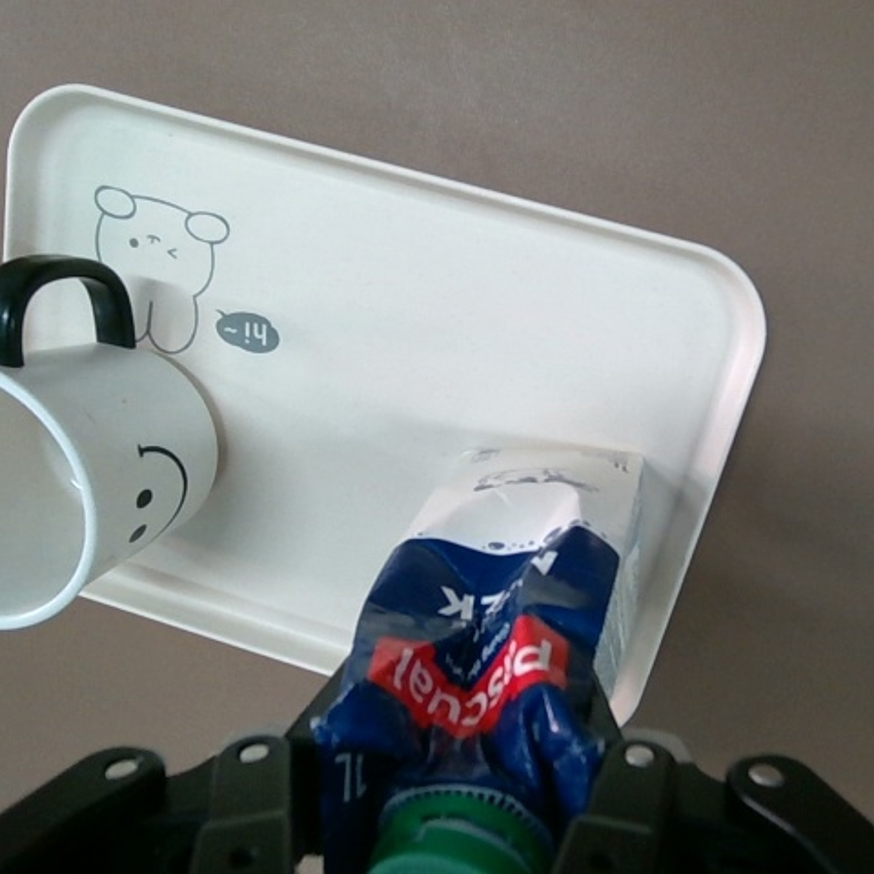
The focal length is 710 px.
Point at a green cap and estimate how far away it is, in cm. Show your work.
Location: (439, 829)
Endpoints: (381, 829), (545, 829)
Apparent span = 545 - 381 = 164 px
True span: about 2.6 cm
Depth = focal length * true span / apparent span = 710 * 2.6 / 164 = 11.3 cm
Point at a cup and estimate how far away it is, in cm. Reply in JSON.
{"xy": [75, 454], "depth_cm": 22.4}
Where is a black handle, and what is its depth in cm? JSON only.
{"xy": [8, 290], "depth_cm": 22.9}
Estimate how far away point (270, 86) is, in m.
0.272
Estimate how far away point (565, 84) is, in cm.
25.9
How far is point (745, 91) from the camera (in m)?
0.251
